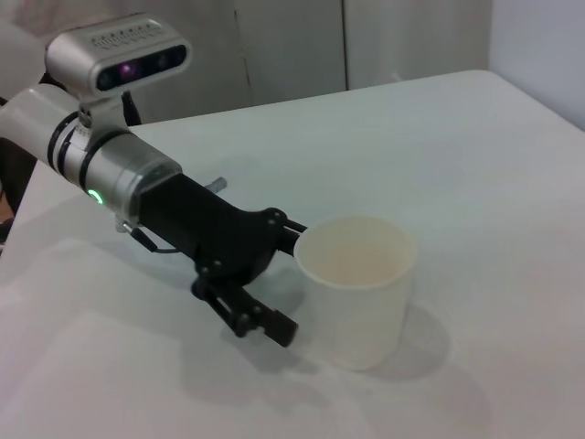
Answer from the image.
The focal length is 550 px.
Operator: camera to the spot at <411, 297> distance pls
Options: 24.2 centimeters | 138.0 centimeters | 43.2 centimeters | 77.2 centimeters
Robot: 43.2 centimeters
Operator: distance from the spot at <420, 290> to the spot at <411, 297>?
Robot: 1.2 centimeters
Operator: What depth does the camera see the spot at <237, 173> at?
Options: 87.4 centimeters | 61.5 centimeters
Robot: 61.5 centimeters
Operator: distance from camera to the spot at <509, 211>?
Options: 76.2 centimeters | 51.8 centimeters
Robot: 51.8 centimeters
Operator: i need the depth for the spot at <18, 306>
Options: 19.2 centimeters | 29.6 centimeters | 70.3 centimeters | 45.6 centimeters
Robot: 45.6 centimeters
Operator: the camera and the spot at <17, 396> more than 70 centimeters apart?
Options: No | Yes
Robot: No
